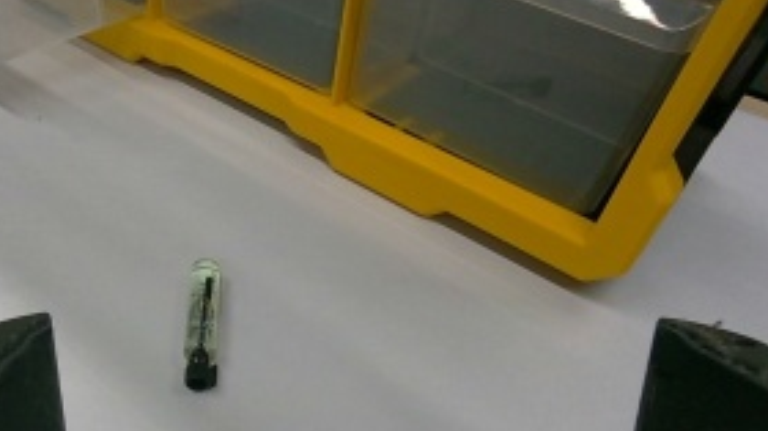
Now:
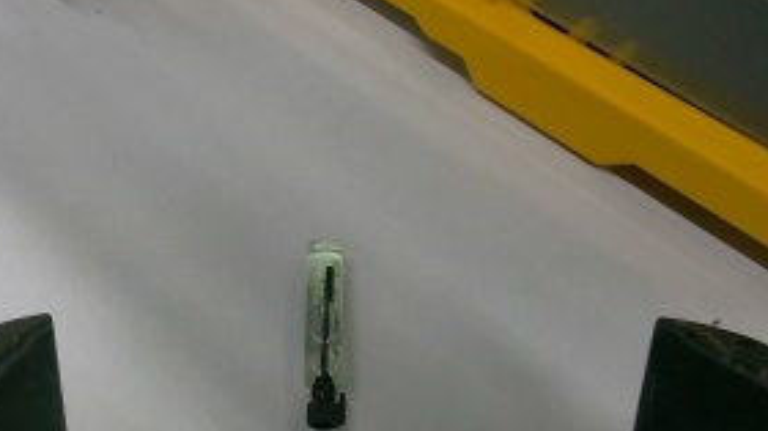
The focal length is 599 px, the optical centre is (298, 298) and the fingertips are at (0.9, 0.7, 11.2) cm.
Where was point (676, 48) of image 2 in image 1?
[466, 131]
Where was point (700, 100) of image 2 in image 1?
[489, 165]
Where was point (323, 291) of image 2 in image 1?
[203, 291]
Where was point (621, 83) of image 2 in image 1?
[435, 157]
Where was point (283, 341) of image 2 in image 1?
[171, 331]
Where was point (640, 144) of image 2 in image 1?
[450, 196]
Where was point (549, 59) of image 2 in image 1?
[383, 142]
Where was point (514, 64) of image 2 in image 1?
[357, 147]
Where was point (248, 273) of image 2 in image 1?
[144, 284]
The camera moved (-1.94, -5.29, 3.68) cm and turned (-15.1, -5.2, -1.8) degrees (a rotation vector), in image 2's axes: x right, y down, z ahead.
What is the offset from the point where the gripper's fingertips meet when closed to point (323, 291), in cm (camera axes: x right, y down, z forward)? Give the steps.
Match in image 1: (203, 291)
Lens distortion: small
With the camera's turn undone = (203, 291) rotated by (15.1, 5.2, 1.8) degrees = (259, 127)
Disparity in y = 127 - 291 = -164 px
Pixels from centre = 127 - 298 = -171 px
Depth = (focal length * move down - pixels from centre * move ahead) / disparity = (599 * (-5.29) - (-171) * 3.68) / (-164) = (-3168.71 - (-629.28)) / (-164) = -2539.43 / (-164) = 15.5 cm
Right of the camera = (x - centre x) * depth / focal length = (323 - 298) * 15.5 / 599 = 0.6 cm
Down from the camera = (y - centre y) * depth / focal length = (291 - 298) * 15.5 / 599 = -0.2 cm
Offset = (right, down, depth) - fingertips = (0.6, -0.2, 15.5) - (0.9, 0.7, 11.2) = (-0.3, -0.9, 4.3) cm
Between the fingers? no
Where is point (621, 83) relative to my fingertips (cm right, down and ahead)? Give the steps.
Match in image 1: (435, 157)
Lens distortion: small
With the camera's turn undone = (435, 157) rotated by (15.1, 5.2, 1.8) degrees = (520, -26)
Disparity in y = -26 - 83 = -109 px
Pixels from centre = -26 - 298 = -324 px
Depth = (focal length * move down - pixels from centre * move ahead) / disparity = (599 * (-5.29) - (-324) * 3.68) / (-109) = (-3168.71 - (-1192.32)) / (-109) = -1976.39 / (-109) = 18.1 cm
Right of the camera = (x - centre x) * depth / focal length = (621 - 298) * 18.1 / 599 = 9.8 cm
Down from the camera = (y - centre y) * depth / focal length = (83 - 298) * 18.1 / 599 = -6.5 cm
Offset = (right, down, depth) - fingertips = (9.8, -6.5, 18.1) - (0.9, 0.7, 11.2) = (8.9, -7.2, 6.9) cm
Between the fingers? no
